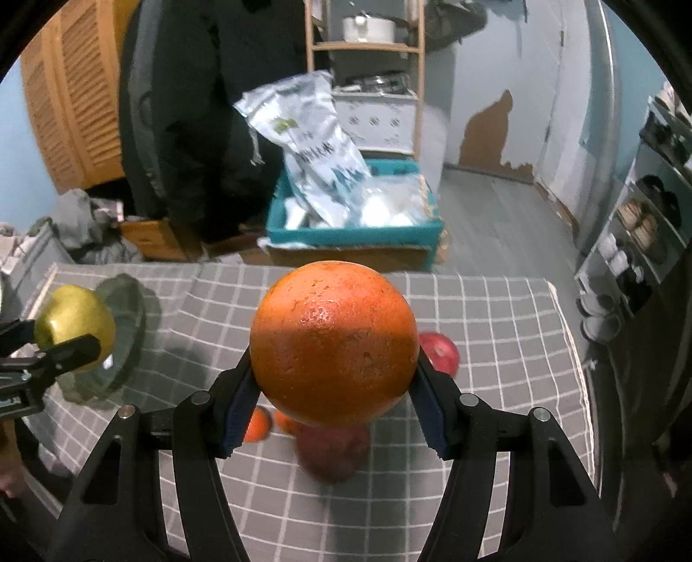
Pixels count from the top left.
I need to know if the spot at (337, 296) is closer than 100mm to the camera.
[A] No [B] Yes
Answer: B
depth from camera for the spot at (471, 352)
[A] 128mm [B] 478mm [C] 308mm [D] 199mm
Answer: C
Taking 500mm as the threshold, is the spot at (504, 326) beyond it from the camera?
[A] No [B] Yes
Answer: A
